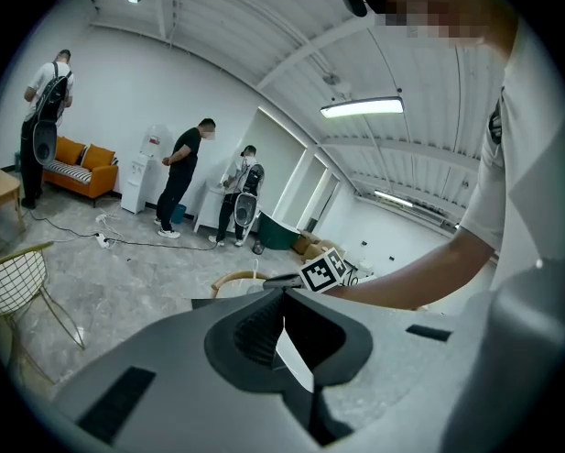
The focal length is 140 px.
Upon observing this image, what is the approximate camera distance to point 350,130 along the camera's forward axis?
7.116 feet

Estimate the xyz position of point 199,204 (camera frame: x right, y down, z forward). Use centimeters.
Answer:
(-155.4, -39.7, 232.8)

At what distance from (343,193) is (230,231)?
3777mm

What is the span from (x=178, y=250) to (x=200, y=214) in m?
0.726

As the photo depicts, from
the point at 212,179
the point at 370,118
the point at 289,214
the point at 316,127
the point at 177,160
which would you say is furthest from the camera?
the point at 289,214

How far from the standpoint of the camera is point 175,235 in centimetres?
159.2

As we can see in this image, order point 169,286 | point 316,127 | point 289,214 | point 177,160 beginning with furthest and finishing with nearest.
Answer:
point 289,214, point 316,127, point 177,160, point 169,286

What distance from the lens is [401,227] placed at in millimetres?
3745

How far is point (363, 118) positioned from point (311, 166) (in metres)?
1.997

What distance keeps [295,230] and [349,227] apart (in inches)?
112.12

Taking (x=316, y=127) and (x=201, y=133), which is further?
(x=316, y=127)

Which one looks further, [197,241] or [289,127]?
[289,127]

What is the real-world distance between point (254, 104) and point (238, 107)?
0.325 meters

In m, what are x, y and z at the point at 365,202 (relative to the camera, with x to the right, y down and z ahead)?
(3.095, -0.887, 4.661)

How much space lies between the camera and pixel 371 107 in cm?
111.6

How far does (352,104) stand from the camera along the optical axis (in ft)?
4.088

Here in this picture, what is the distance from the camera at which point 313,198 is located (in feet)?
12.799

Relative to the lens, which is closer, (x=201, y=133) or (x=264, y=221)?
(x=201, y=133)

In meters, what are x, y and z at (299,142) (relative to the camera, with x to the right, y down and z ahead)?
(0.422, -2.003, 2.983)

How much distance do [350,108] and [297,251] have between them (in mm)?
3067

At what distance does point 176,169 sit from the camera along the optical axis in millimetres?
1347

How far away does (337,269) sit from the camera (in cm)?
26.3

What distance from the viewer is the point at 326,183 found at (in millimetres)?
3899
